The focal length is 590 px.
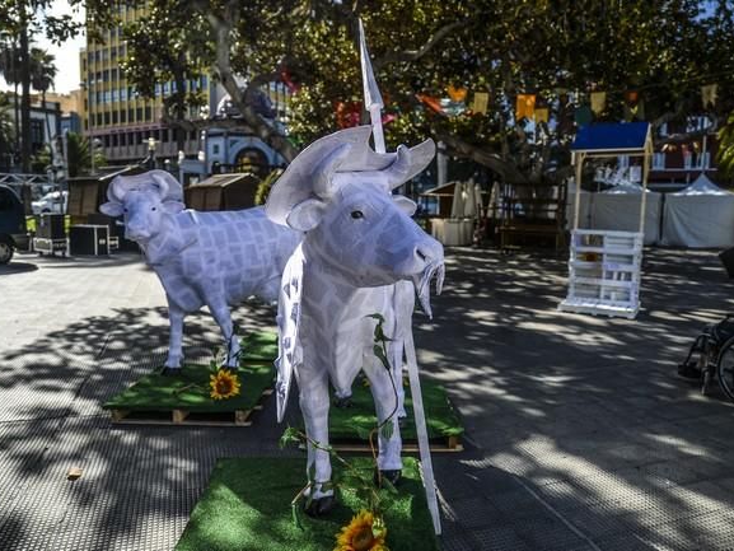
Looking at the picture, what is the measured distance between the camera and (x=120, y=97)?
62.2m

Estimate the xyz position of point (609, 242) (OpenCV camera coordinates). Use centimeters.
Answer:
(348, -47, 832)

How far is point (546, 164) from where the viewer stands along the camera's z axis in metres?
16.2

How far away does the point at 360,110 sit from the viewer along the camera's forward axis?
13.2 meters

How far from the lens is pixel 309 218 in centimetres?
215

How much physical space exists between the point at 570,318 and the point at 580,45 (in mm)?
7162

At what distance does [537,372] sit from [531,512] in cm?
266

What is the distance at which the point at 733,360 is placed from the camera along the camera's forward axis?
557cm

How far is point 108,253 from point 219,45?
8.41 meters

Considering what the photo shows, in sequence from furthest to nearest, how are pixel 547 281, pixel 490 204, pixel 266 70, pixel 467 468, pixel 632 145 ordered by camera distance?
pixel 490 204 → pixel 266 70 → pixel 547 281 → pixel 632 145 → pixel 467 468

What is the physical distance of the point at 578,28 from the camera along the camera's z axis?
12.1 m

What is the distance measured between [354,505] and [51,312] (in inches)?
273

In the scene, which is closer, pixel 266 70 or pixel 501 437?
pixel 501 437

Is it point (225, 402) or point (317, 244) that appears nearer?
point (317, 244)

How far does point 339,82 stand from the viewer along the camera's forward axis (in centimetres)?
1346

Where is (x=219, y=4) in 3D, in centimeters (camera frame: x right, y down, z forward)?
(-278, -510, 1110)

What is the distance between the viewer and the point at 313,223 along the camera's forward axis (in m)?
2.16

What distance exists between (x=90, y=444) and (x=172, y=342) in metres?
1.19

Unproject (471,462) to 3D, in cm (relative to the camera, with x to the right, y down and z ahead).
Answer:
(66, 119, 372)

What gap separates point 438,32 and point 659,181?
3304cm

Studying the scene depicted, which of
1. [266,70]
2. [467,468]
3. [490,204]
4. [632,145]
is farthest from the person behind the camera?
[490,204]

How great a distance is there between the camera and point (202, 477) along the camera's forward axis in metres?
3.50

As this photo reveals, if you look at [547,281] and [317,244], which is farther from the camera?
[547,281]
